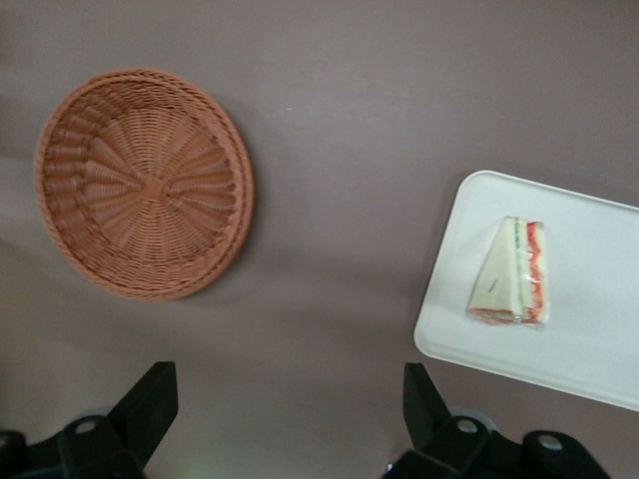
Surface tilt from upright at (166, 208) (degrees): 87°
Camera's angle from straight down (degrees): 10°
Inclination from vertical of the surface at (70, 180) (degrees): 35°
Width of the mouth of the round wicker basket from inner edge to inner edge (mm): 274 millimetres
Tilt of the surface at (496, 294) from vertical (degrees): 5°
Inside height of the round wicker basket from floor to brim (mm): 45 millimetres
